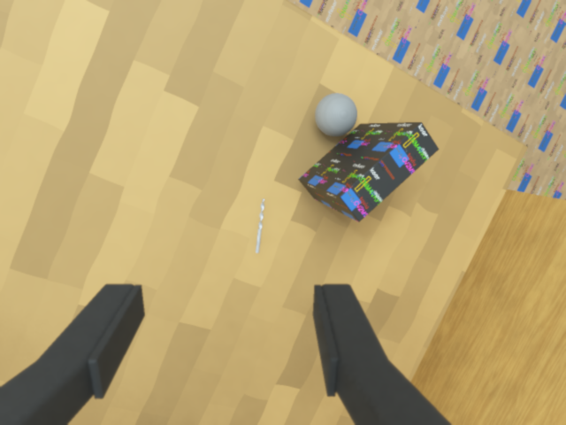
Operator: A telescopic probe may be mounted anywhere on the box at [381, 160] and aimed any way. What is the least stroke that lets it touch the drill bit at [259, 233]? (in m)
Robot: 0.039
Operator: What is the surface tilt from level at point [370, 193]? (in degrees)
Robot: 0
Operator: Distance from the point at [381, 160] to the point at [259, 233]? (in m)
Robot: 0.151
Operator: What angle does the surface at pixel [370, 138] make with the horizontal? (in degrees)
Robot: 90
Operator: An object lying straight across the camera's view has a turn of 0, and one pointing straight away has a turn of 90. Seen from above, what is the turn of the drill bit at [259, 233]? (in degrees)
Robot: 83
